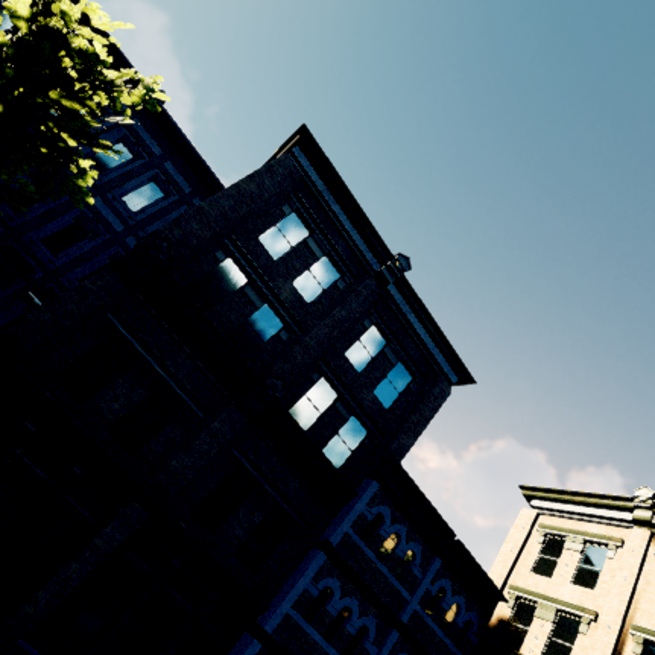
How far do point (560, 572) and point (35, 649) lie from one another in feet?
55.7

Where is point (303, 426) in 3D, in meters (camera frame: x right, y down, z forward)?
(-0.70, 3.27, 16.20)

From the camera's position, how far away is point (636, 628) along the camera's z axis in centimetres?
1428

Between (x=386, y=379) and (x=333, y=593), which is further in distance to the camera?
(x=386, y=379)

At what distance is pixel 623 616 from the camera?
14804mm

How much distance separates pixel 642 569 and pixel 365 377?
39.5ft

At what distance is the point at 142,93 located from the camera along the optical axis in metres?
11.8

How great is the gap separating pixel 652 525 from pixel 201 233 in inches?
744

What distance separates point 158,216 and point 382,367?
389 inches

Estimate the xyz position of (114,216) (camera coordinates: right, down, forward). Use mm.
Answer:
(-7246, -3844, 18238)

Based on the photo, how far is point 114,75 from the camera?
1116 cm

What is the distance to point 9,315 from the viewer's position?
1635 centimetres

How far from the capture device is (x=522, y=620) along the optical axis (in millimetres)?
17369

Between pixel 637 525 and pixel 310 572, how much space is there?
41.2 ft

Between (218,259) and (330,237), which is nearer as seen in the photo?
(218,259)

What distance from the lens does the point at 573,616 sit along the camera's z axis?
16.1 m

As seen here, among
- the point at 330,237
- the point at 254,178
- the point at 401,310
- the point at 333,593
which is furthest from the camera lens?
the point at 401,310

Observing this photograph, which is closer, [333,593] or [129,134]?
[333,593]

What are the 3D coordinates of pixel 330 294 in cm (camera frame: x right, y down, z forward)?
(22, -117, 1734)

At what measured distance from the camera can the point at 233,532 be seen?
14408mm

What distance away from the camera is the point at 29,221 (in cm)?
1689

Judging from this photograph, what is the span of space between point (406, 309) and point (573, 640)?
1312 cm

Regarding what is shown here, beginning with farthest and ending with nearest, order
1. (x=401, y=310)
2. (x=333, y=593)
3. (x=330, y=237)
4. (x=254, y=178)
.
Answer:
(x=401, y=310)
(x=330, y=237)
(x=254, y=178)
(x=333, y=593)
